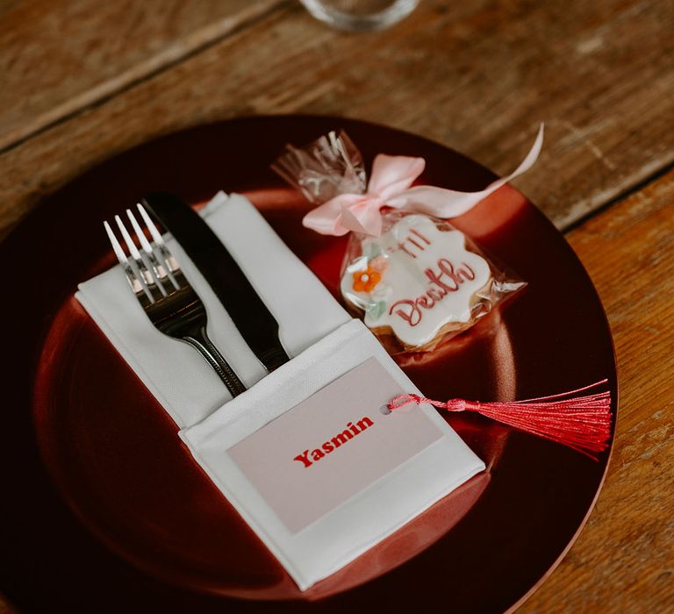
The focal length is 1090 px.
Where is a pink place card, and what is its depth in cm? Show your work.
Position in the image: (333, 446)
Opposite edges: (256, 488), (416, 407)
Apparent size = sqrt((416 - 256)**2 + (488 - 407)**2) = 179 px
Real size ~ 8.7 cm
Distance = focal length * real size / apparent size = 1090 * 8.7 / 179 = 53.0 cm
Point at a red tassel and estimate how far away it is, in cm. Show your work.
Position in the image: (544, 417)
Opposite edges: (393, 399), (609, 424)
Apparent size = sqrt((609 - 393)**2 + (424 - 399)**2) = 217 px
Real size ~ 10.8 cm
Distance = focal length * real size / apparent size = 1090 * 10.8 / 217 = 54.2 cm
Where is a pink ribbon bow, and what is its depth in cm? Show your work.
Position in the image: (402, 196)
Opposite edges: (302, 220), (535, 160)
Apparent size = sqrt((535 - 302)**2 + (220 - 160)**2) = 241 px
Real size ~ 13.1 cm
Distance = focal length * real size / apparent size = 1090 * 13.1 / 241 = 59.2 cm
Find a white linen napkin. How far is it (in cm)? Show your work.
Position in the image: (276, 393)
Opposite edges: (118, 267), (395, 530)
Apparent size = sqrt((395 - 118)**2 + (530 - 267)**2) = 382 px
Real size ~ 19.3 cm
Distance = focal length * real size / apparent size = 1090 * 19.3 / 382 = 55.1 cm
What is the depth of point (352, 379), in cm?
54.8
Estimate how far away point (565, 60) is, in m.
0.706
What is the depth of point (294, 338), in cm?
56.7
